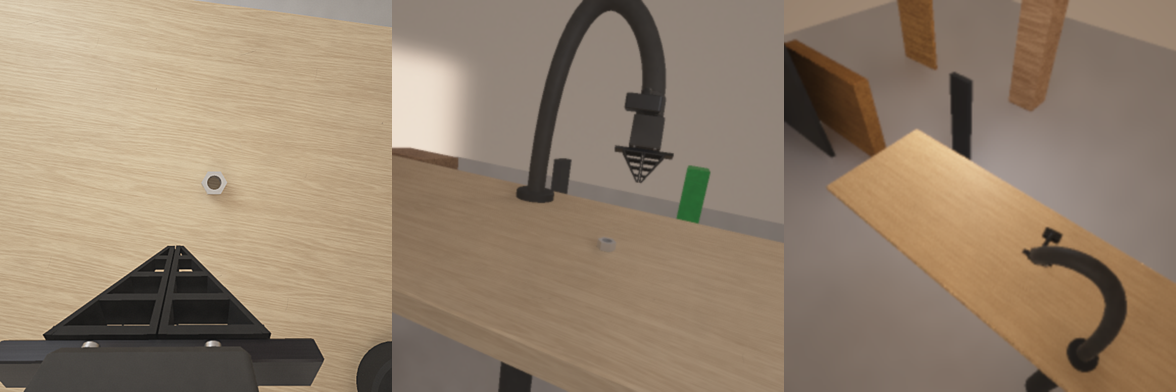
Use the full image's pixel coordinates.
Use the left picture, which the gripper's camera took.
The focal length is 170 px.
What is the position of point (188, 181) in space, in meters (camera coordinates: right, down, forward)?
(-0.009, -0.018, 0.214)

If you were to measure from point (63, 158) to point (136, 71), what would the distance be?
5.68 inches

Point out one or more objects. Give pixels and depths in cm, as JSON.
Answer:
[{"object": "nut", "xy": [214, 175], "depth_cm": 20.4}]

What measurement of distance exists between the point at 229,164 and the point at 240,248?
0.102 m

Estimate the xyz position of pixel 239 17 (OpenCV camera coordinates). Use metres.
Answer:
(0.056, -0.233, 0.228)

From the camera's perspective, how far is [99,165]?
21.7 centimetres

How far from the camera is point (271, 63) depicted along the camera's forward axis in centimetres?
22.3

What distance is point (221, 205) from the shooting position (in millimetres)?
211

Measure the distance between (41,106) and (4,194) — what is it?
119 mm

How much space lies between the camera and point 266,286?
204 mm

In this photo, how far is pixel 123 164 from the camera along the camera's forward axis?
21.6 centimetres

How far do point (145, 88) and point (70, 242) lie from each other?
0.212m

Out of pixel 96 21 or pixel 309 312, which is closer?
pixel 309 312

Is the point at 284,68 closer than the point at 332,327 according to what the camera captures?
No

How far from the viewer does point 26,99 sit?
0.224 m

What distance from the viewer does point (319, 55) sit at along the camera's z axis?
22.3 cm

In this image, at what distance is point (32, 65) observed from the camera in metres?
0.227
